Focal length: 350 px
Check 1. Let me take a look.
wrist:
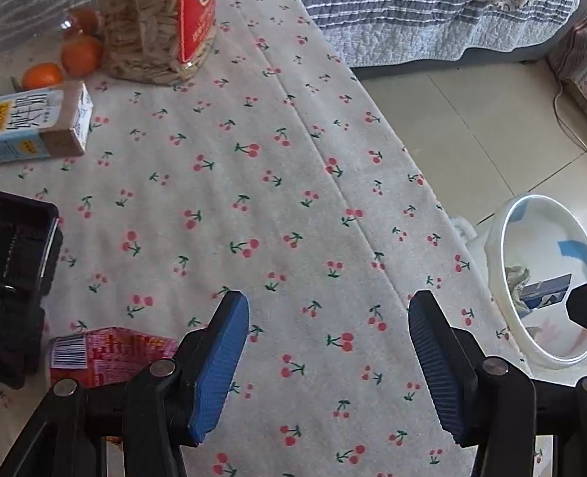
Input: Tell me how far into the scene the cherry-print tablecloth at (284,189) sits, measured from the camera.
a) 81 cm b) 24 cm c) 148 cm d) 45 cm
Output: b)
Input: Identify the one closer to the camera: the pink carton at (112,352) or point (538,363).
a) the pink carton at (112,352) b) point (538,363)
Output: a)
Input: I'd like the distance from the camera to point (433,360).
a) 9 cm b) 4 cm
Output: a)
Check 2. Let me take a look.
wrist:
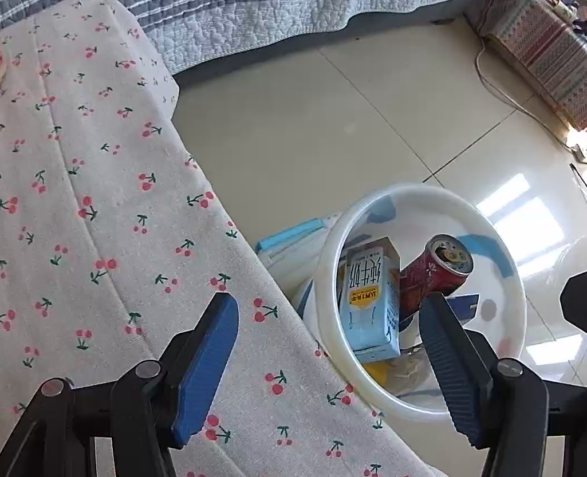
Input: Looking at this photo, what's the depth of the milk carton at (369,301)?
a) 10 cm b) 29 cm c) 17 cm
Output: b)
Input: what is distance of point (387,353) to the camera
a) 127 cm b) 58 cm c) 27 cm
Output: c)
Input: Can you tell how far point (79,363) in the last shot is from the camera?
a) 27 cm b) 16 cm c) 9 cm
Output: b)
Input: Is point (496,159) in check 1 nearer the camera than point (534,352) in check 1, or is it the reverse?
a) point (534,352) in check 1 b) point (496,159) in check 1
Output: a)
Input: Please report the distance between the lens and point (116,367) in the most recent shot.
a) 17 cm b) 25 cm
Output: a)
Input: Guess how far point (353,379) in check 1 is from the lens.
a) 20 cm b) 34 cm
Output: a)
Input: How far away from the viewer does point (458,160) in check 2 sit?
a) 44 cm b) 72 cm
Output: b)
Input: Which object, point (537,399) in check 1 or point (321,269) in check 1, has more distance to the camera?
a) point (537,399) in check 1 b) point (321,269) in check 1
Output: b)
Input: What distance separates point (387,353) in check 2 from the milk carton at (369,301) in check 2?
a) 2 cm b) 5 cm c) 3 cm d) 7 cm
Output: b)
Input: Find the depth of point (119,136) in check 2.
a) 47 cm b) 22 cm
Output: b)
